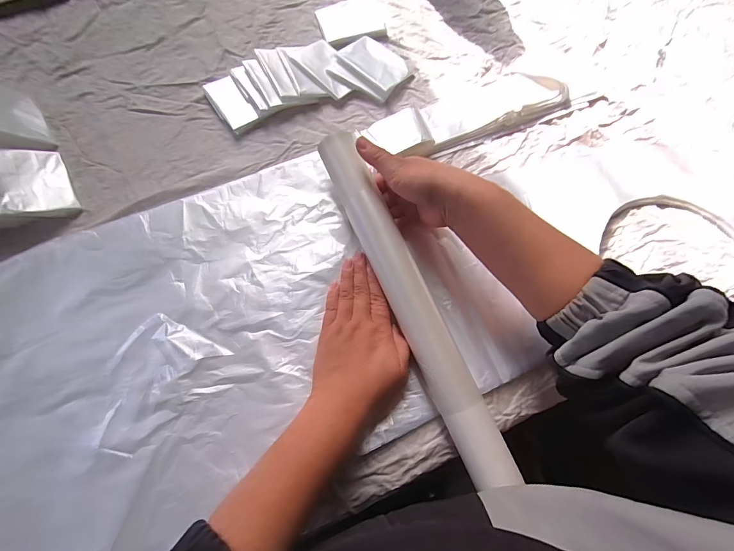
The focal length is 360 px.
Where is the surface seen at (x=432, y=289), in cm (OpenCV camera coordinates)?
(6.8, 1.5, 37.2)

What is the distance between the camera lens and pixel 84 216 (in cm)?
38.9

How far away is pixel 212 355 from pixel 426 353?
0.197m

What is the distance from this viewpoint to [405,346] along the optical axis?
13.01 inches

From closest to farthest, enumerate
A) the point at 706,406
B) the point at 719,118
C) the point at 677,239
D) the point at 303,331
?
the point at 706,406 → the point at 303,331 → the point at 677,239 → the point at 719,118

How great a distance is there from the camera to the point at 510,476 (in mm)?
291

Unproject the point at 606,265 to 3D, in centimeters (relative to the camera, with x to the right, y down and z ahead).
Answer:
(17.9, -0.7, 26.8)

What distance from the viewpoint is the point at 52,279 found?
355 millimetres

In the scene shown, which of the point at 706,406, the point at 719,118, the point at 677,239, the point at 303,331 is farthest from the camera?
the point at 719,118

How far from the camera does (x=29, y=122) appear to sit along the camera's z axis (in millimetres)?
408

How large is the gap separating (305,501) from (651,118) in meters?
0.567

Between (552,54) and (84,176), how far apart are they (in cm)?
60.2

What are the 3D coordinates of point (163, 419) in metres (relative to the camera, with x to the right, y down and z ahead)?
(-0.179, 0.126, 0.315)

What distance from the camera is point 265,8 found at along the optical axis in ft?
1.646

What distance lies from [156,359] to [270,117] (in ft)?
0.980

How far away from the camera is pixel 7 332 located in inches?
13.13

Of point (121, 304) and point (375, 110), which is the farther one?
point (375, 110)

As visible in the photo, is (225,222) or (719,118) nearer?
(225,222)

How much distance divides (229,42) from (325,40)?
126 mm

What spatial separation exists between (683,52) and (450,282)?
474 mm

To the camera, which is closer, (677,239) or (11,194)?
(11,194)

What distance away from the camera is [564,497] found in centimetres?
22.1

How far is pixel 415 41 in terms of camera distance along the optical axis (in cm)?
49.1
